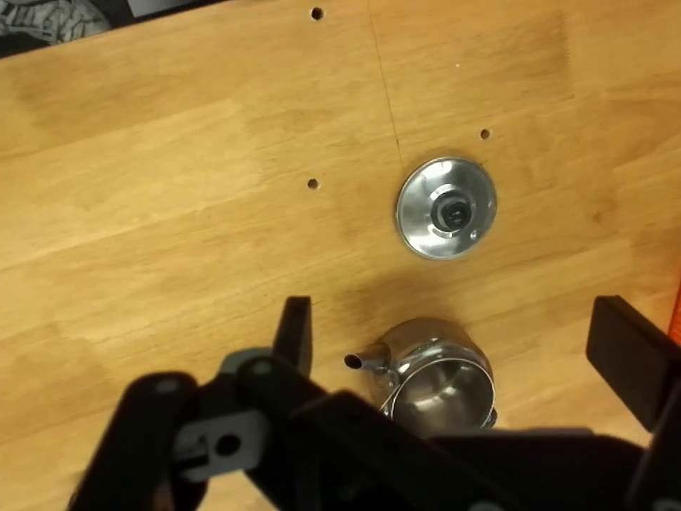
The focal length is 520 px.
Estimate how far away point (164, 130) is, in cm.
41.2
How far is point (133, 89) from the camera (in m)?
0.399
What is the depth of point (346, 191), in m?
0.458
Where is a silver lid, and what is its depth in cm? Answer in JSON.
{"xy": [446, 201], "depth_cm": 46.3}
